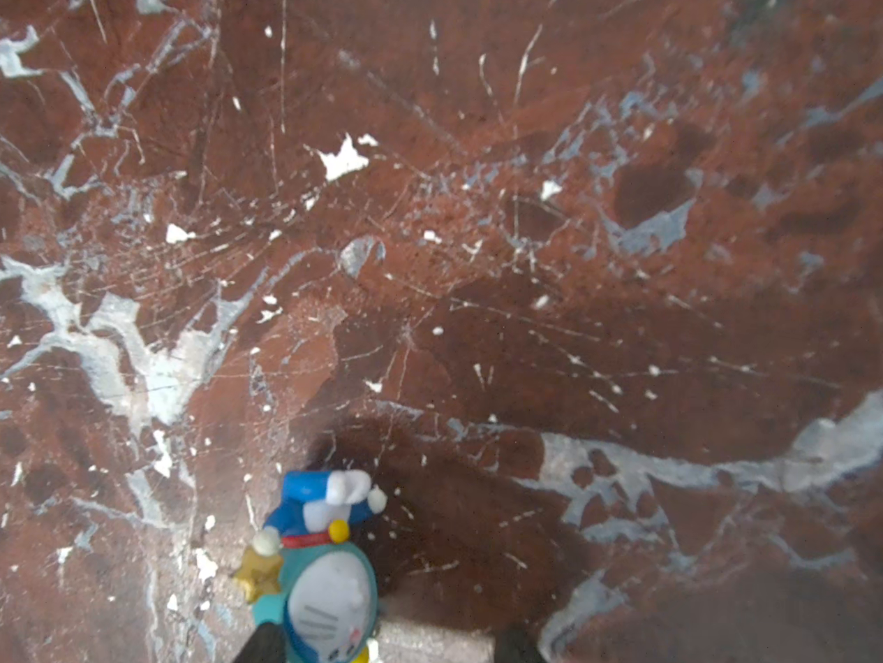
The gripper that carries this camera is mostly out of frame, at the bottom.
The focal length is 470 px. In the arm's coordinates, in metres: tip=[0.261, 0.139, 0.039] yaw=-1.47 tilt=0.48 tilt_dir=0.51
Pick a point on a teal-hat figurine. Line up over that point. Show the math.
Teal-hat figurine: pixel (328, 592)
Spot straight below the gripper: (401, 577)
Error right in the picture ≈ -0.013 m
Error up in the picture ≈ 0.005 m (as if seen from straight overhead; perspective puts the point's pixel below the landing spot)
Picture right, in the arm's axes = (cos(yaw), sin(yaw)) = (cos(-1.47), sin(-1.47)) = (0.101, -0.995)
Picture up, in the arm's axes = (-sin(yaw), cos(yaw)) = (0.995, 0.101)
Move = error right × picture right + error up × picture up = -0.013 × (0.101, -0.995) + 0.005 × (0.995, 0.101) = (0.004, 0.013) m
New position = tip + move = (0.261, 0.139) + (0.004, 0.013) = (0.265, 0.152) m
Distance to move = √(0.004² + 0.013²) = 0.014 m
Already lined up (within 0.02 m)? 0.014 < 0.02, so yes
